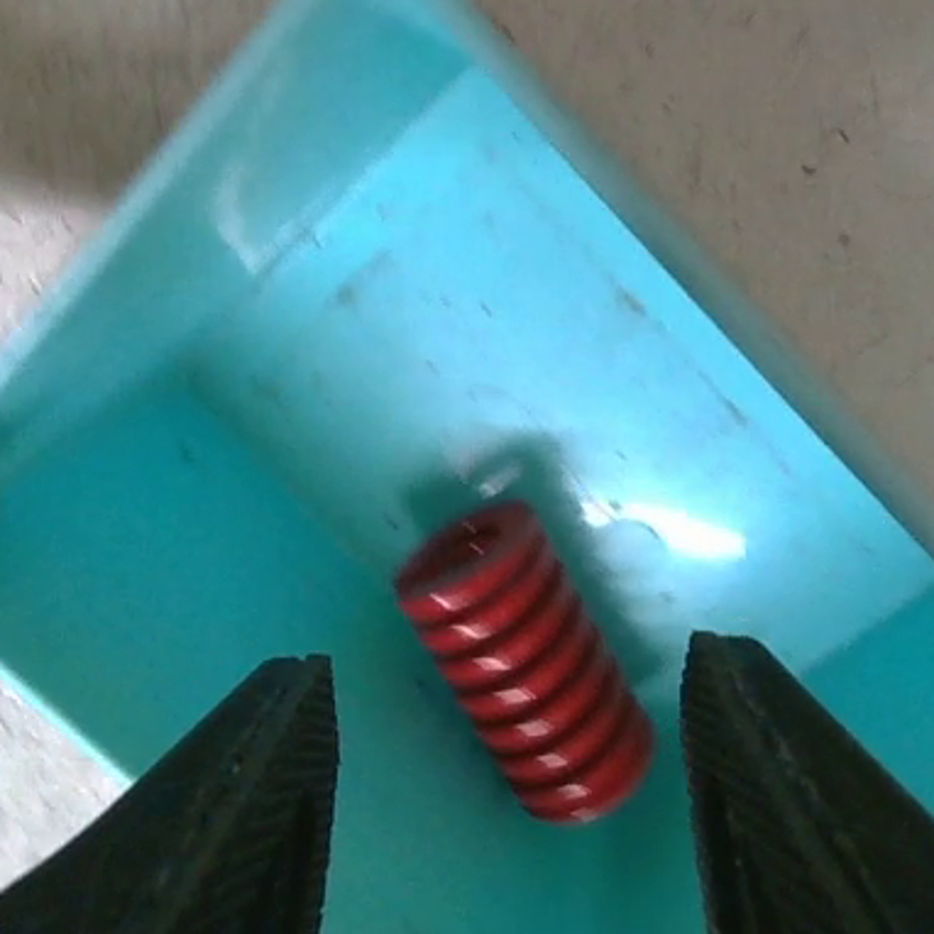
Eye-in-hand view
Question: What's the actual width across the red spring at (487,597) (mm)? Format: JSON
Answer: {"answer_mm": 26}

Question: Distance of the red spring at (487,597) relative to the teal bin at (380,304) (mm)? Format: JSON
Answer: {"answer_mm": 57}

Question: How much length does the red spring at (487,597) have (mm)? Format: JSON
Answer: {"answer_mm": 57}

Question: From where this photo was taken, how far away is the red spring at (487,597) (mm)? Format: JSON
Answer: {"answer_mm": 155}

